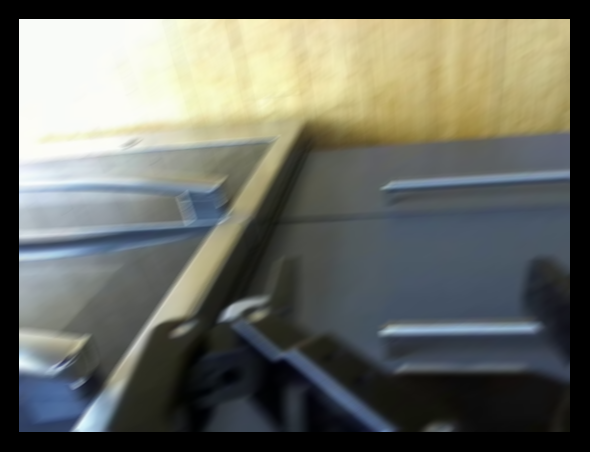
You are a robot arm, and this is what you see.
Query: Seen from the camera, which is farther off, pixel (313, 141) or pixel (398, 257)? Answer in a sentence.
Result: Of pixel (313, 141) and pixel (398, 257), the camera is farther from pixel (313, 141).
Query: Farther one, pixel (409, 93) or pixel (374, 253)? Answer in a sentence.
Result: In terms of distance to the camera, between pixel (409, 93) and pixel (374, 253) the larger belongs to pixel (409, 93).
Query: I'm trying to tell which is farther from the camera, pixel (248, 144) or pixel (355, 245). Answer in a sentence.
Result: Of pixel (248, 144) and pixel (355, 245), the camera is farther from pixel (248, 144).
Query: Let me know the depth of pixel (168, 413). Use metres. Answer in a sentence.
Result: The camera is separated from pixel (168, 413) by 0.084 metres.
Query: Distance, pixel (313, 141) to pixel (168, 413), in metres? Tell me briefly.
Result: Straight-line distance, pixel (313, 141) to pixel (168, 413): 0.913 metres.
